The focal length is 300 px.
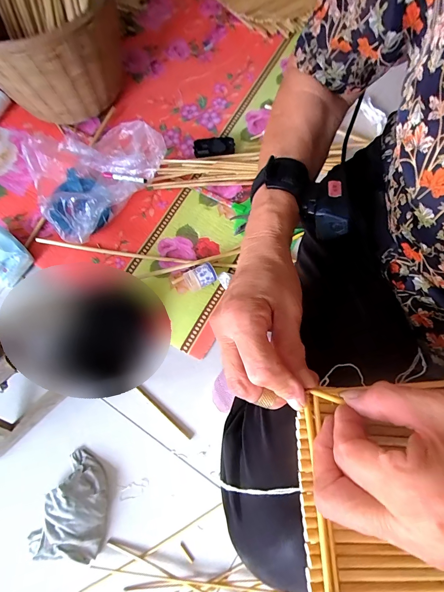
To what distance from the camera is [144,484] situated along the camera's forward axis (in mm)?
637

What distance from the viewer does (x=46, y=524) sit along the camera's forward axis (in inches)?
22.92

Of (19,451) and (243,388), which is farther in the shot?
(19,451)

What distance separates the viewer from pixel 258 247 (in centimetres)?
25.2

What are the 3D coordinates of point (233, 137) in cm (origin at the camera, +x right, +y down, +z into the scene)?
(3.4, -46.5, 88.0)

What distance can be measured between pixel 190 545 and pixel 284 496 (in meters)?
0.550

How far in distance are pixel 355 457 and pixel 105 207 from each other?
0.738 meters

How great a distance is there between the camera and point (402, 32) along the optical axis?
21.0cm

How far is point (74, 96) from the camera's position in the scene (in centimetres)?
76.3

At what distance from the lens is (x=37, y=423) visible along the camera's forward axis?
2.189 feet

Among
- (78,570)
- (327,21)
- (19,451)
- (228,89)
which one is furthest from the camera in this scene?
(228,89)

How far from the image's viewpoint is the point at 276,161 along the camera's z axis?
287 mm

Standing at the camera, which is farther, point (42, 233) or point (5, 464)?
point (42, 233)

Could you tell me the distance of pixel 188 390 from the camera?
69.3 centimetres

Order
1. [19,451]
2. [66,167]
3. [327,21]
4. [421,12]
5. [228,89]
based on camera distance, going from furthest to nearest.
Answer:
[228,89] → [66,167] → [19,451] → [327,21] → [421,12]

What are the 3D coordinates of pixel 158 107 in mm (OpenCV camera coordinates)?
(-198, -586, 937)

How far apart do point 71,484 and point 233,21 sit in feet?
5.035

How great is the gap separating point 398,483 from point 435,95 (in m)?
0.214

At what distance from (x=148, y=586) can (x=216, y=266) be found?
2.227 feet

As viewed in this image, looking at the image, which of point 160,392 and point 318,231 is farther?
point 160,392

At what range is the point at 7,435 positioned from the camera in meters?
0.648

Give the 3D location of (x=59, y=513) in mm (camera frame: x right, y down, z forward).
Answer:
(-314, 419, 581)

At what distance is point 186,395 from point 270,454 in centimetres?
47.9
